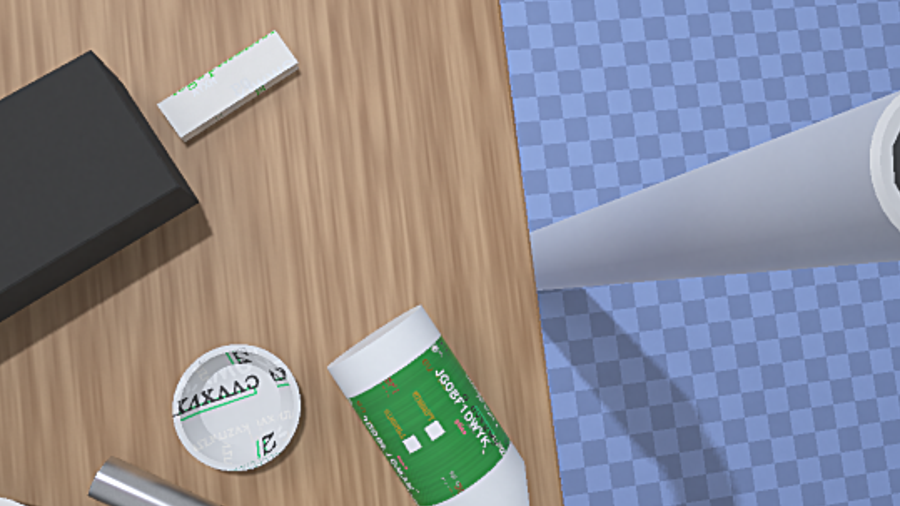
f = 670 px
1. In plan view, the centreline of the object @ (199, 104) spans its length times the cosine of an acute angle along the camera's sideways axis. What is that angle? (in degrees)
36
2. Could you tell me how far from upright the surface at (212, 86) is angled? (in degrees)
90
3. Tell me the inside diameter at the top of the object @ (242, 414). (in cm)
4.9
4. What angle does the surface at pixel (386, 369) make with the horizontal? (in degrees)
10
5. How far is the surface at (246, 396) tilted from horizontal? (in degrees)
0
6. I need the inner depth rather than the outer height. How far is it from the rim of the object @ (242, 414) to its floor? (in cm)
1.0
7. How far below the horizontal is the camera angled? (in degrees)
79
